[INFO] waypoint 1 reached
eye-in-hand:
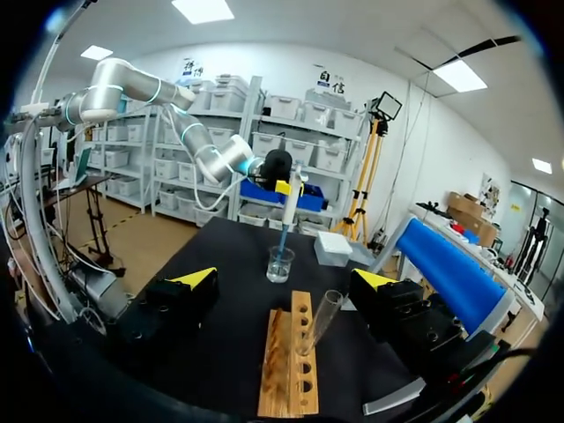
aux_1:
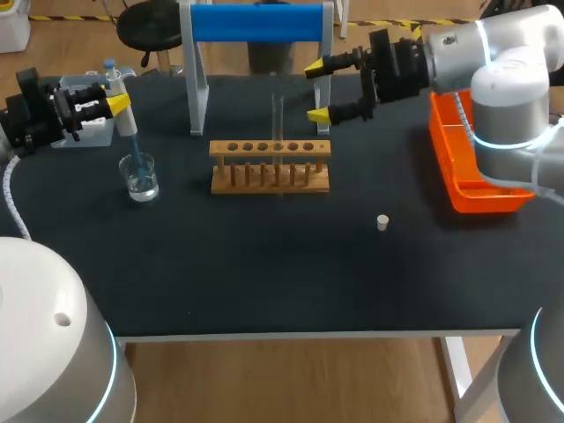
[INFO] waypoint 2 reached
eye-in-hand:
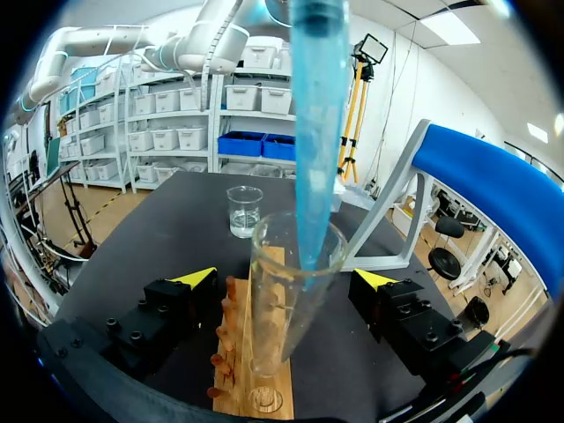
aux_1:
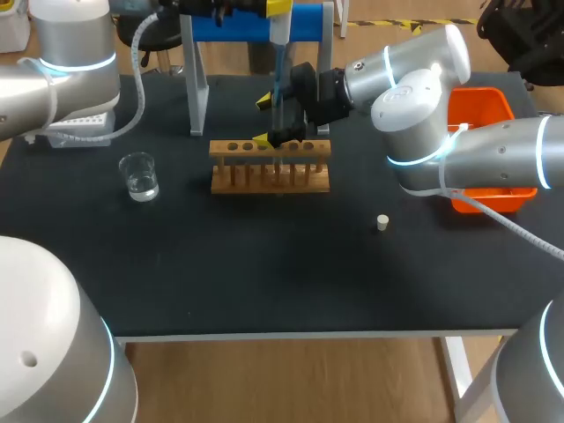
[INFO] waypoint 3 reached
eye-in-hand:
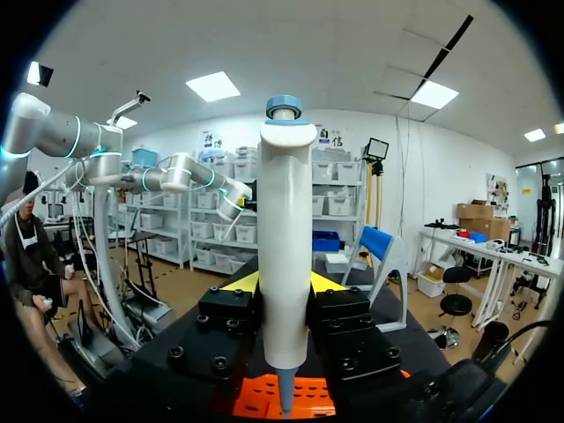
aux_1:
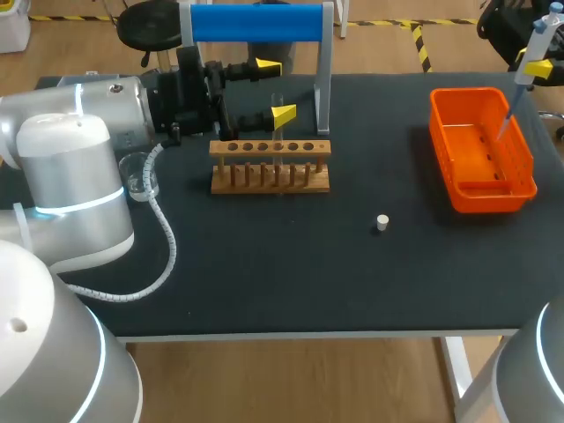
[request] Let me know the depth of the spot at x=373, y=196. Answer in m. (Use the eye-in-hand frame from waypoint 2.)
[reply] The estimated depth of the spot at x=373, y=196 from the camera is 2.48 metres.
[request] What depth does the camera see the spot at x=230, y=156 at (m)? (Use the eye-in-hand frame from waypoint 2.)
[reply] The photo places the spot at x=230, y=156 at a depth of 1.66 metres.
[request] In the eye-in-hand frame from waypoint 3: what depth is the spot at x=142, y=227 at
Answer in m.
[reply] The spot at x=142, y=227 has a depth from the camera of 2.67 metres.
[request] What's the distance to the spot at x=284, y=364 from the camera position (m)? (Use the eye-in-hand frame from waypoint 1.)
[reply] The camera is separated from the spot at x=284, y=364 by 0.23 metres.
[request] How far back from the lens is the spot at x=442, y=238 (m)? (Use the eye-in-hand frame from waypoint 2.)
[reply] In camera coordinates, the spot at x=442, y=238 has a depth of 1.76 metres.
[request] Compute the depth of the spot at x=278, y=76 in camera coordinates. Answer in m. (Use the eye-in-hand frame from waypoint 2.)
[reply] Looking through the camera, the spot at x=278, y=76 is about 1.49 metres away.
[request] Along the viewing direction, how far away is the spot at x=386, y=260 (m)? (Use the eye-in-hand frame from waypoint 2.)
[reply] The z-distance from the camera to the spot at x=386, y=260 is 0.31 metres.
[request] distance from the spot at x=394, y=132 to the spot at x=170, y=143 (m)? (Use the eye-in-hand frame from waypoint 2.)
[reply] Straight-line distance, the spot at x=394, y=132 to the spot at x=170, y=143: 2.79 metres.
